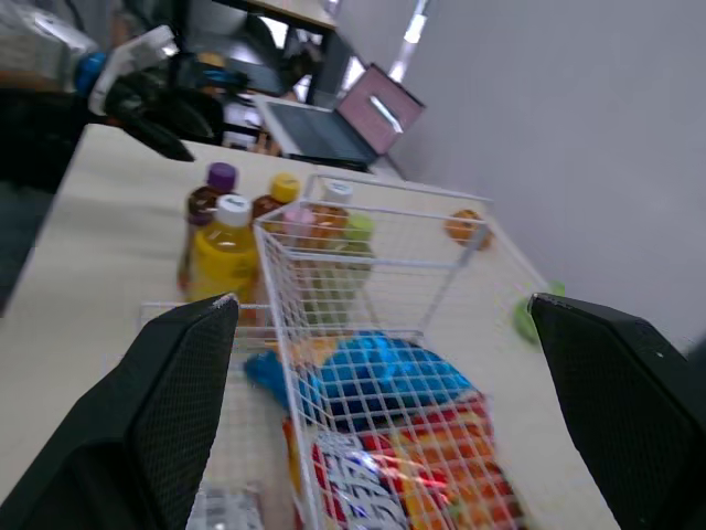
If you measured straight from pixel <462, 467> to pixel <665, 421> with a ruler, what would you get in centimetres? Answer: 29
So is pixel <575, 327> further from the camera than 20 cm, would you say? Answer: no
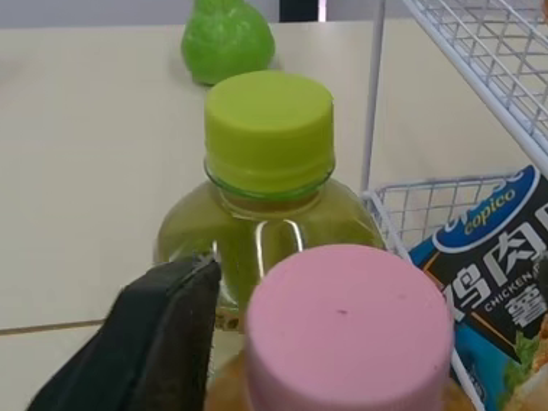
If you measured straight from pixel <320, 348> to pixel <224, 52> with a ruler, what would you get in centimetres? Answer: 39
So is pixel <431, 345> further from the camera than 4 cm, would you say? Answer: yes
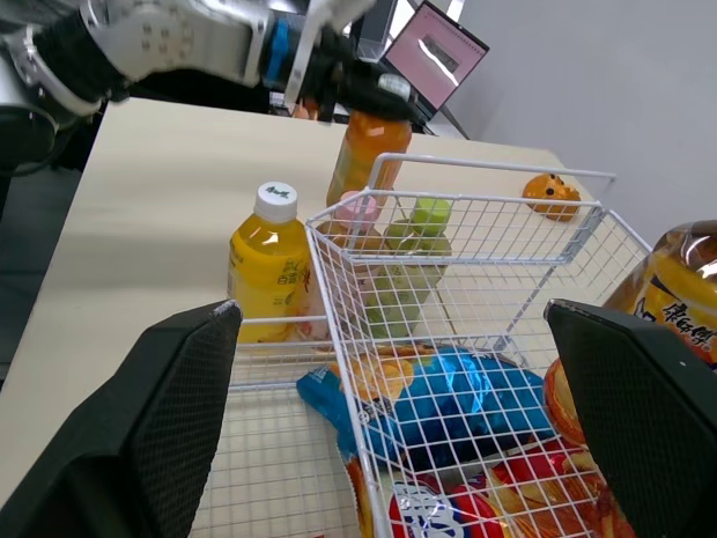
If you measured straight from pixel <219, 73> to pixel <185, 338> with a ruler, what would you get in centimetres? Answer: 30
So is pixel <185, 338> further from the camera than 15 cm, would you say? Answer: no
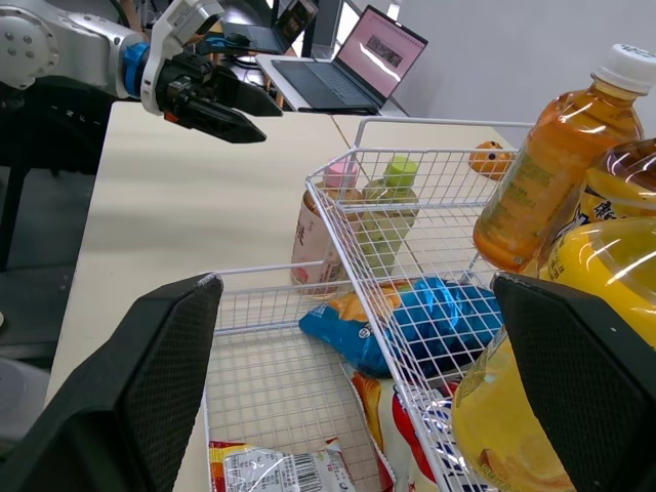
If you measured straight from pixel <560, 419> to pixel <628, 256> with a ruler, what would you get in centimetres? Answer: 7
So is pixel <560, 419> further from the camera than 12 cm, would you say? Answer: no
